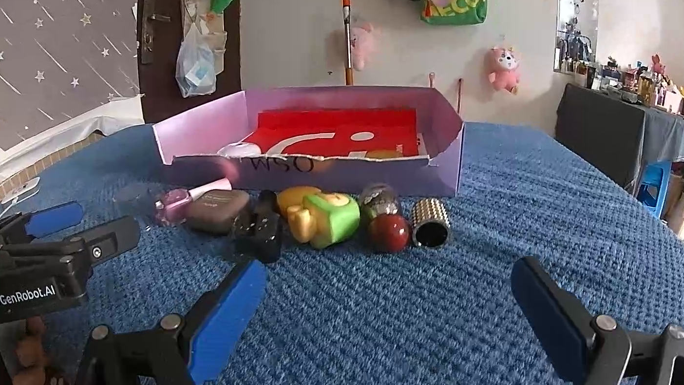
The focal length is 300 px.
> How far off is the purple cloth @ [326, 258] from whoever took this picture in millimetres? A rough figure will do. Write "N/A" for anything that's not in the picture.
N/A
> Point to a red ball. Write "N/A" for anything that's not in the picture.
[389, 232]
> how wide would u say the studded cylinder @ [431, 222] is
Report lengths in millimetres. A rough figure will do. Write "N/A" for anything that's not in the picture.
The width of the studded cylinder @ [431, 222] is 24mm.
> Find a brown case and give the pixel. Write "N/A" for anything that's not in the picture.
[217, 211]
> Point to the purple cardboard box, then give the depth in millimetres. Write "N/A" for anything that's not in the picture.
[450, 166], 248mm
